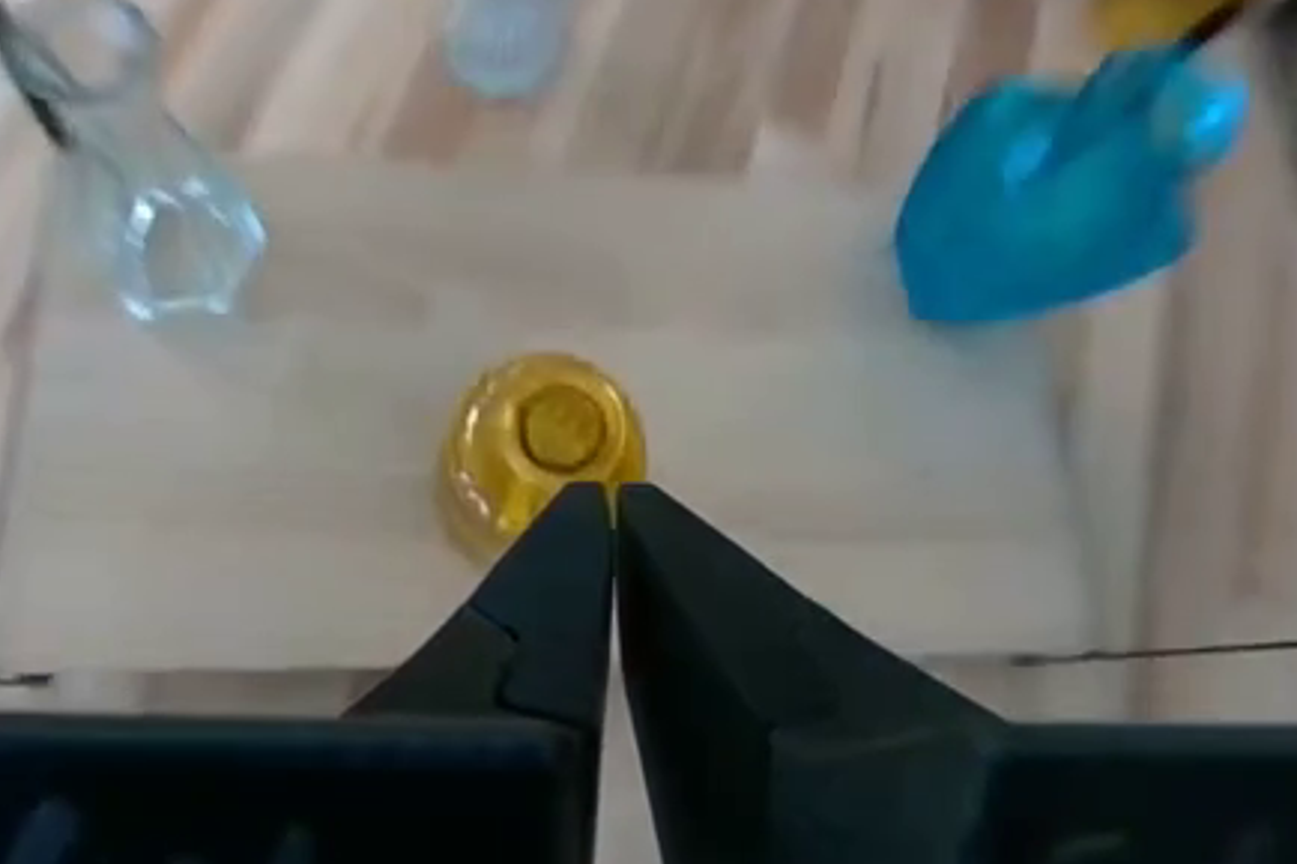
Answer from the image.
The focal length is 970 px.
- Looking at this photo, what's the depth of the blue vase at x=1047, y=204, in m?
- 0.329 metres.
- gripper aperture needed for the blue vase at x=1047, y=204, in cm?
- 7.7 centimetres.
